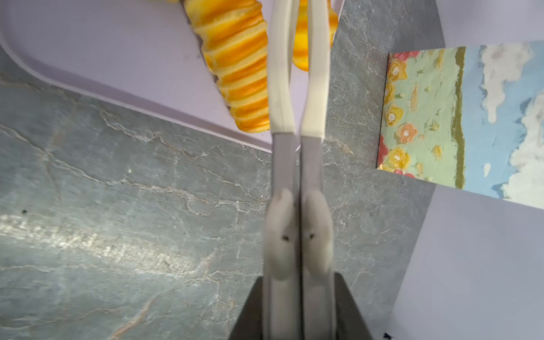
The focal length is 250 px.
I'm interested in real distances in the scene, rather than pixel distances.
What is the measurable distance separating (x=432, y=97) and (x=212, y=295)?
0.409 m

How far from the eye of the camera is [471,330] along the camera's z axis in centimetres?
64.1

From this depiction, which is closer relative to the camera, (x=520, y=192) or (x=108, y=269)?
(x=108, y=269)

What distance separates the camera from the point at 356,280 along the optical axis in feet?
1.749

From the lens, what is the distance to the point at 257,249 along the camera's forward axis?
0.333 m

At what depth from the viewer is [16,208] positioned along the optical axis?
0.185 m

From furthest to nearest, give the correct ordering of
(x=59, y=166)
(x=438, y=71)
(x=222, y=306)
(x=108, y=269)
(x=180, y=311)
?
(x=438, y=71) > (x=222, y=306) > (x=180, y=311) > (x=108, y=269) > (x=59, y=166)

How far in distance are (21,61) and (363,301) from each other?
0.646m

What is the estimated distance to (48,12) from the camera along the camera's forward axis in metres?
0.166

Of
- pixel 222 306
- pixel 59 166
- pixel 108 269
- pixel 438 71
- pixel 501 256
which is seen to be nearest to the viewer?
pixel 59 166

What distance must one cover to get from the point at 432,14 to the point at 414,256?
2.043ft

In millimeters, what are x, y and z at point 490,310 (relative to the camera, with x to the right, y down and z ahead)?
(560, 333, 621)

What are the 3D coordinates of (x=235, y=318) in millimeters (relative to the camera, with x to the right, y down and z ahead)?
(-43, 172, 335)

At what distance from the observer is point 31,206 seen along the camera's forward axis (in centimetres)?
18.9

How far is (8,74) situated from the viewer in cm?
16.5

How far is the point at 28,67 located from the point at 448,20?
30.16 inches

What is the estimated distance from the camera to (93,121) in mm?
197

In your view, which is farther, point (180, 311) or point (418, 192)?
point (418, 192)

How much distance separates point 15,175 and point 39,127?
32 millimetres

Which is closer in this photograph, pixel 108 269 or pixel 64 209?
pixel 64 209

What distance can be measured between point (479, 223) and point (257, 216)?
69.1 cm

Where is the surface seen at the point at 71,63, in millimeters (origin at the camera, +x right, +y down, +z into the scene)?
(-136, -69, 179)

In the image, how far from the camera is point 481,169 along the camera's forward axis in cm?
34.4
